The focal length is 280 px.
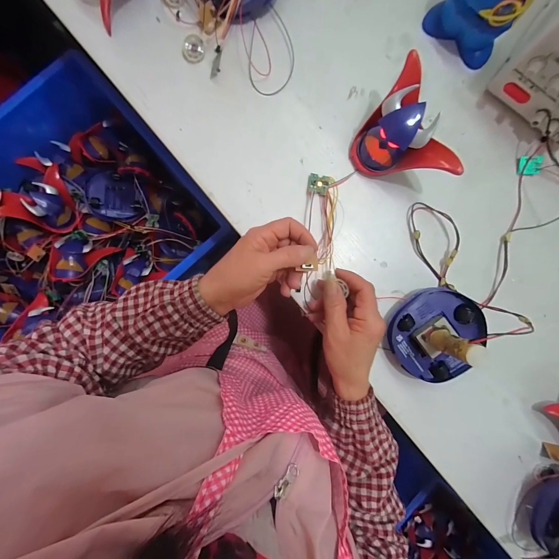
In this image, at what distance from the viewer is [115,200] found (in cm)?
54.7

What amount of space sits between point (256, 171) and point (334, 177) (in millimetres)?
99

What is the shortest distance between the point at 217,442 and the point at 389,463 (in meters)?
0.23

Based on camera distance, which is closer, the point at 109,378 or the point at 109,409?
the point at 109,409

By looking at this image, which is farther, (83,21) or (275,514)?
(83,21)

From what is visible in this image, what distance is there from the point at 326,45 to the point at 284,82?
0.237 feet

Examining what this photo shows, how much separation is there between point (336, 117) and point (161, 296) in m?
0.30

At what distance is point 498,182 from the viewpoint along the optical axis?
1.194 ft

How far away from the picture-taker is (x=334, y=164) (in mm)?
352

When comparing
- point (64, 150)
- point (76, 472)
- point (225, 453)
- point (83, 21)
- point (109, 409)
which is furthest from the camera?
point (64, 150)

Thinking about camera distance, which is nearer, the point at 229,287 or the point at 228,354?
the point at 229,287

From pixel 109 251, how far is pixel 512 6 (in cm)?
67.7

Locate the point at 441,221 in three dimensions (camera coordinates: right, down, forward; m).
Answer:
(0.207, -0.075, 0.356)

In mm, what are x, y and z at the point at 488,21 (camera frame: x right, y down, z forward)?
(231, -284, 307)

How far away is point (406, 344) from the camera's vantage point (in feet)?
1.12

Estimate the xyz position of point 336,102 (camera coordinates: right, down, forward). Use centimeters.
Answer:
(7.2, -22.5, 35.3)

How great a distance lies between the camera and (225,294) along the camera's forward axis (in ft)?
0.92

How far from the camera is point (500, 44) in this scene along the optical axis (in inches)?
13.75

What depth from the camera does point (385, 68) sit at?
0.35m

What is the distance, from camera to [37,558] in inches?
4.12

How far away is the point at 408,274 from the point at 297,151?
0.21 meters

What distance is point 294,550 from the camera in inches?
7.91

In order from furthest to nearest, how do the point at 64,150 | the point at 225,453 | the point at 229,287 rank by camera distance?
the point at 64,150, the point at 229,287, the point at 225,453
